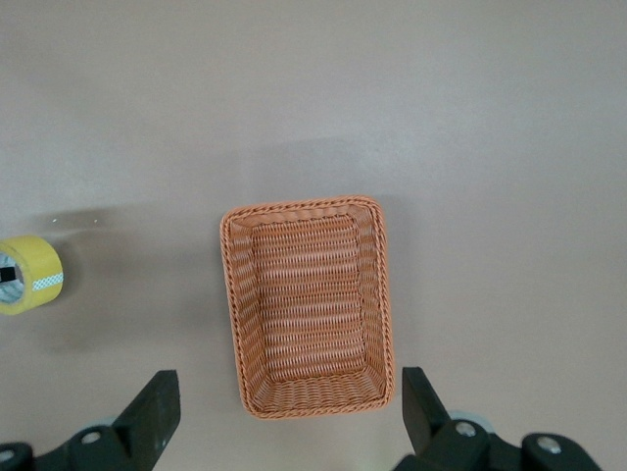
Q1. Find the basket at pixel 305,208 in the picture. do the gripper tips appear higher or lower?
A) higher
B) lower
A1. B

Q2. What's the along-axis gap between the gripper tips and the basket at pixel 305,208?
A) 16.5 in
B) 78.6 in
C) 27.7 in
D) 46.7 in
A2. A

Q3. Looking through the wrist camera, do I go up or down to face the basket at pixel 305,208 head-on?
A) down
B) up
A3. B

